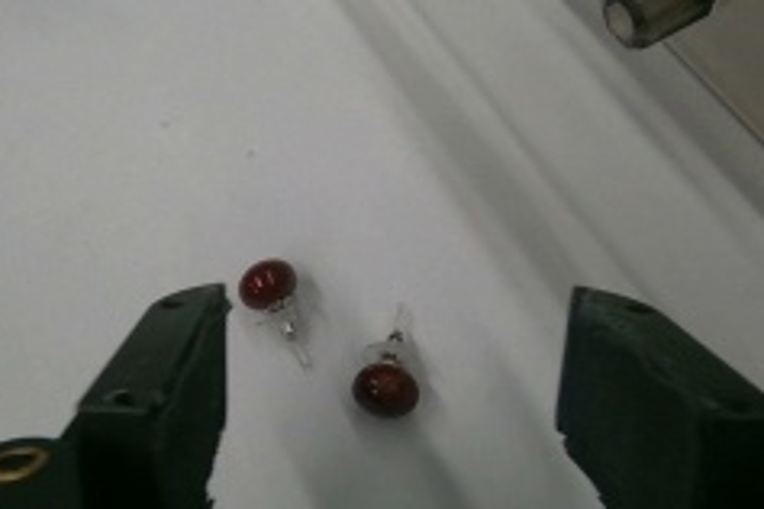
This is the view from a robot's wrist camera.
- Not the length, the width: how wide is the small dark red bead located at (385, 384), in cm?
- I'd put it at 1.1 centimetres.
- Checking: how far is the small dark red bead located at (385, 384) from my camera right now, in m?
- It's roughly 0.119 metres from the lens.
